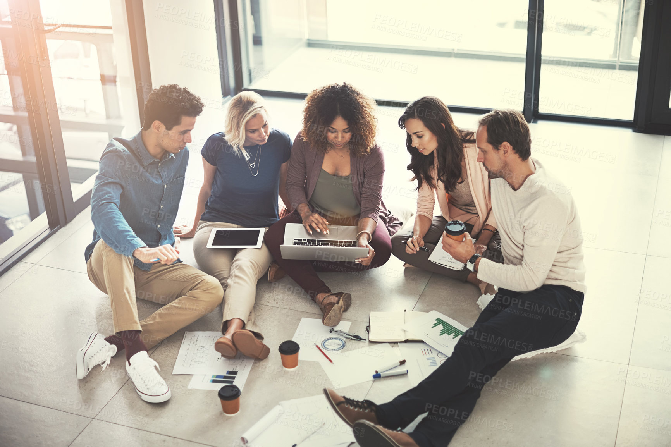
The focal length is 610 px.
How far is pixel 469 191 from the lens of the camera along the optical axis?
3.25 meters

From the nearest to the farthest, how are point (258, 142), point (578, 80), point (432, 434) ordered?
point (432, 434)
point (258, 142)
point (578, 80)

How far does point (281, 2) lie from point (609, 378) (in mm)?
4576

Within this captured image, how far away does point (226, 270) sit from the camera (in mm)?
3135

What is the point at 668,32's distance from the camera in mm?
4828

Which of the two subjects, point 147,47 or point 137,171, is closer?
point 137,171

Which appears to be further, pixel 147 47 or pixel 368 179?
pixel 147 47

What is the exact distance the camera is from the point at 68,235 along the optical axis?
153 inches

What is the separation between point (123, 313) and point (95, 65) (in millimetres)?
2354

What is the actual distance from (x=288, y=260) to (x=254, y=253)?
18cm

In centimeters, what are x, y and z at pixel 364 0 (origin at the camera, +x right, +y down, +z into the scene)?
(27, -206, 562)

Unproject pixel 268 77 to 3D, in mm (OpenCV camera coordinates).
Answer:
(-694, -1519, 6324)

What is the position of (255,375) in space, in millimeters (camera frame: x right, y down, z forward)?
(-352, 674, 2691)

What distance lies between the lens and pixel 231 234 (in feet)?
10.7

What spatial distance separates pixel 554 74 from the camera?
539cm

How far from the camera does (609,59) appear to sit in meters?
5.23

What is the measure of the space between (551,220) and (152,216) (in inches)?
75.3

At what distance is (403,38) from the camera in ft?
18.7

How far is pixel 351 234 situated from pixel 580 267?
116cm

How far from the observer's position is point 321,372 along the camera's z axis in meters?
2.70

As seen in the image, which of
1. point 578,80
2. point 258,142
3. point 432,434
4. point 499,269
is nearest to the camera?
point 432,434

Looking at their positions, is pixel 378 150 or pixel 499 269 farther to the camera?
pixel 378 150

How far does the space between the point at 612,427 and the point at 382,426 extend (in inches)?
37.1
